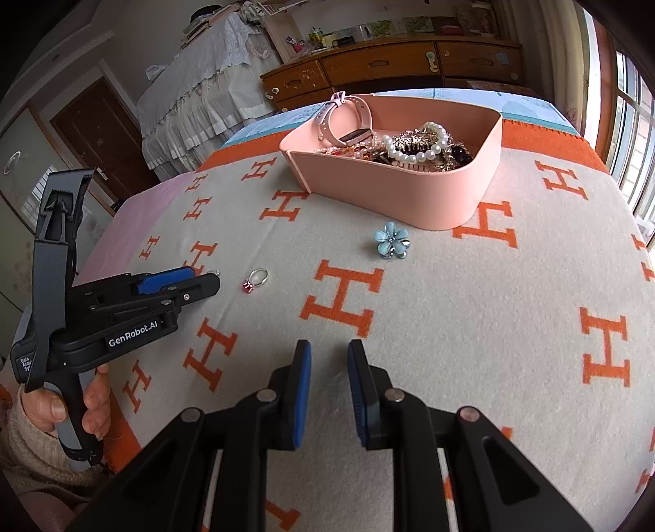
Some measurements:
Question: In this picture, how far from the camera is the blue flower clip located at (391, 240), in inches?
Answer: 5.8 inches

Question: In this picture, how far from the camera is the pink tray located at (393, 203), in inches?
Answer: 6.2 inches

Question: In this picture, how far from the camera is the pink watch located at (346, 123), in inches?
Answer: 9.8 inches

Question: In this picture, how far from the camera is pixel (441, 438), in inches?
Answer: 2.5 inches

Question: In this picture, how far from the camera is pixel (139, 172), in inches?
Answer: 77.4 inches

